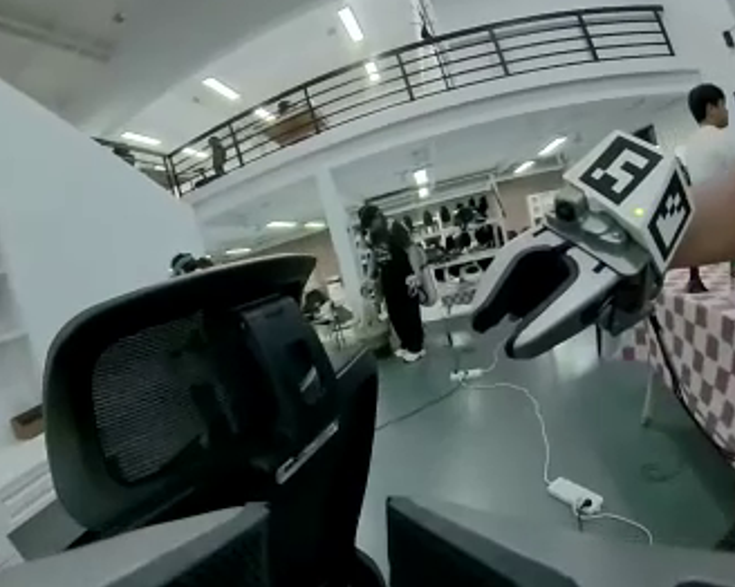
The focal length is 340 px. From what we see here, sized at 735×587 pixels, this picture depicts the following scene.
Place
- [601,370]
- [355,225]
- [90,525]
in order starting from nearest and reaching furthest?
[90,525] → [601,370] → [355,225]

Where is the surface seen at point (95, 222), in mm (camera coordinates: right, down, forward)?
(-1706, -490, 1732)

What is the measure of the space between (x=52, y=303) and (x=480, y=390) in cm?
262.5

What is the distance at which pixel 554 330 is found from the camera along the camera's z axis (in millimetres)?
248

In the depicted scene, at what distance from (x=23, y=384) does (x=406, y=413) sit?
2229mm

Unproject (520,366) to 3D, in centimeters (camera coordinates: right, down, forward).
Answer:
(114.8, 52.3, 240.4)

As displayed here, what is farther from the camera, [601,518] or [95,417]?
[601,518]

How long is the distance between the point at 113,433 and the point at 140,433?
0.02m

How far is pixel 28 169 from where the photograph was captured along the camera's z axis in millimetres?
1282

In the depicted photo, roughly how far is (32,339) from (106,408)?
169.1cm

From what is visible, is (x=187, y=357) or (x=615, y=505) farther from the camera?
(x=615, y=505)

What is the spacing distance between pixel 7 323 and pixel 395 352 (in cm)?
321.2

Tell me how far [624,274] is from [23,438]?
6.727ft

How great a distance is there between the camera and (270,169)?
4.43m

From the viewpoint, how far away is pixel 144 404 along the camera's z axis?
0.21 m

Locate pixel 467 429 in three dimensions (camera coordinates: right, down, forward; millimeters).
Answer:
(569, 744, 1780)

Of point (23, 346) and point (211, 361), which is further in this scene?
point (23, 346)

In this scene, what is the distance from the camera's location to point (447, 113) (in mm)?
3822

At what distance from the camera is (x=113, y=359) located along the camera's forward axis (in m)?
0.20

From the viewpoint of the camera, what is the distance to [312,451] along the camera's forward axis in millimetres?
262

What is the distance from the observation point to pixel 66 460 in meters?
0.16

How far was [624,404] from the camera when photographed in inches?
60.84

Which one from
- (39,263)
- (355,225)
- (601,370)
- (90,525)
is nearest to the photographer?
(90,525)
